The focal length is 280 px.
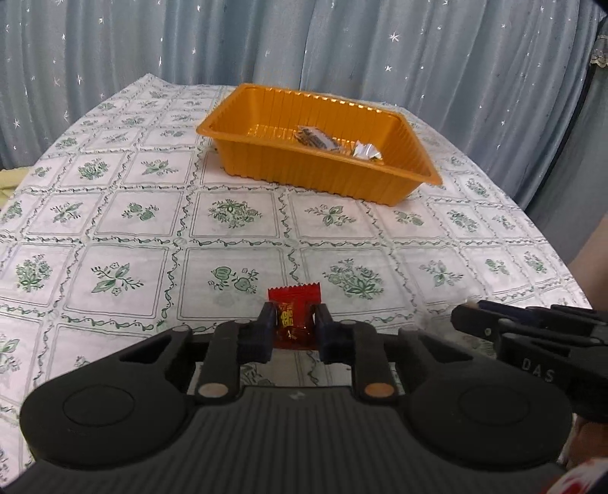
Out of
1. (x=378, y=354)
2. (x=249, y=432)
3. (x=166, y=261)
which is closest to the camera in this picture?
(x=249, y=432)

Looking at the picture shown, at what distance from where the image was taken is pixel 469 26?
0.613m

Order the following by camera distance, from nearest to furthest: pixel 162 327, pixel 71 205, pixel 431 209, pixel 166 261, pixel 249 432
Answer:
pixel 249 432 < pixel 162 327 < pixel 166 261 < pixel 71 205 < pixel 431 209

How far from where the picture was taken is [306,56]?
652 mm

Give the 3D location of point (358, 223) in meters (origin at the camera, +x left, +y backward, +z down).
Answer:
(-0.068, -0.302, -0.018)

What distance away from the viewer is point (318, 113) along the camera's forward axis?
425mm

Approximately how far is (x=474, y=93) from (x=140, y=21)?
1069mm

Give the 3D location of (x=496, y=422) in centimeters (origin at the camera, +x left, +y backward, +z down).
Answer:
(-4.3, -4.0, 3.9)

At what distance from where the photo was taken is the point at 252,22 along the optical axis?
590 millimetres

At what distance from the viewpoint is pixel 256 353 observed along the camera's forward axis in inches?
3.66

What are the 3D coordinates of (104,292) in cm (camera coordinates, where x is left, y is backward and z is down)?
(15.3, -18.7, 4.2)

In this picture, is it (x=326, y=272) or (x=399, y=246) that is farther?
(x=399, y=246)

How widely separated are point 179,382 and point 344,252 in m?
0.212

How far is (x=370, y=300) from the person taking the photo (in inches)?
8.97

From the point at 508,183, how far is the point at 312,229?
1.316m

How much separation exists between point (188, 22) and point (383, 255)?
0.743m

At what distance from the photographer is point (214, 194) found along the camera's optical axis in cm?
29.9

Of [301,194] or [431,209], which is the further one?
[431,209]

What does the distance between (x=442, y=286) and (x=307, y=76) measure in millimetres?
676

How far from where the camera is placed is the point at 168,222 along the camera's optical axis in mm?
257

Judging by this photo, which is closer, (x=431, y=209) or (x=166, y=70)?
(x=431, y=209)

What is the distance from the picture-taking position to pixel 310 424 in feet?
0.162

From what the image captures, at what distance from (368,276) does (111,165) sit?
0.343 m
